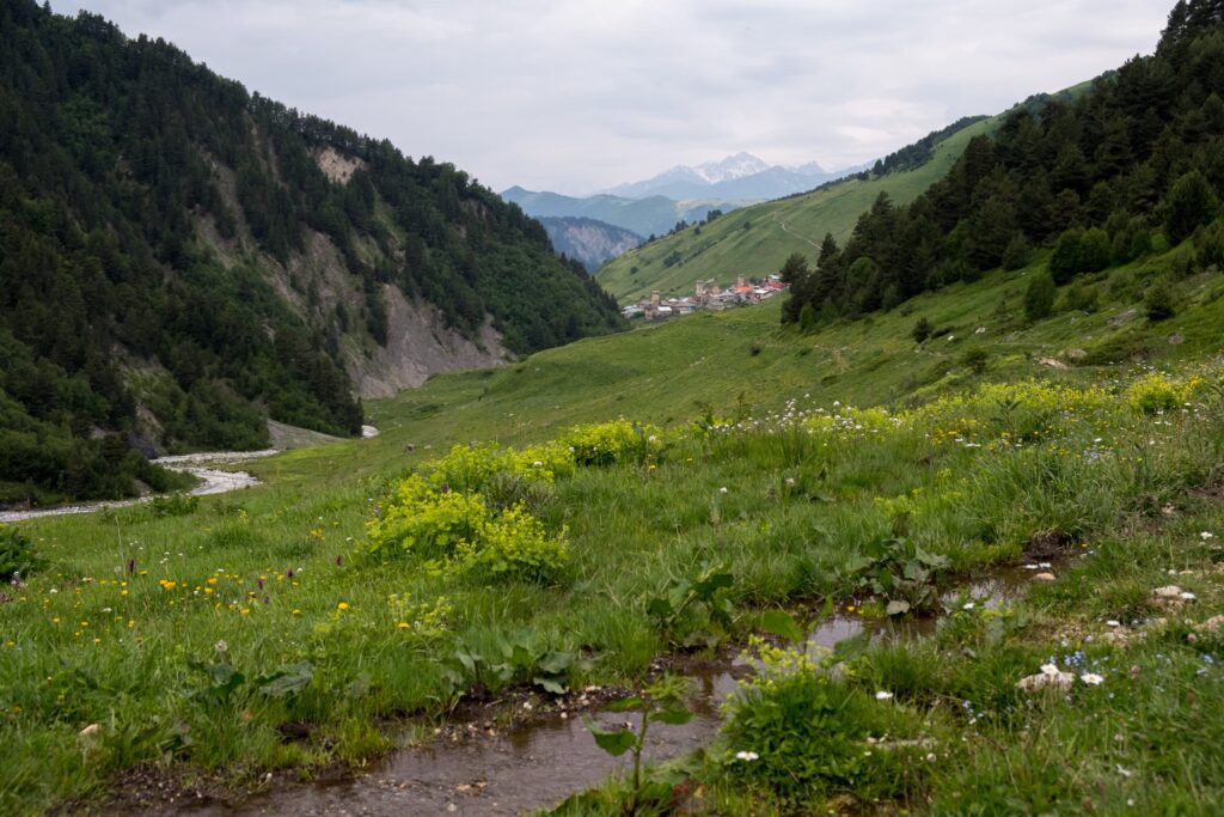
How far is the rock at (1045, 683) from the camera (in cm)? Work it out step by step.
Edge pixels: (1017, 683), (1074, 681)
Real span ≈ 31.9 cm
Span in pixels = √((1074 - 1017)² + (683 - 681)²) = 57 px
Focal length ≈ 800 px
Distance from the camera = focal length × real span / span in pixels = 800 × 31.9 / 57 = 447.7 cm
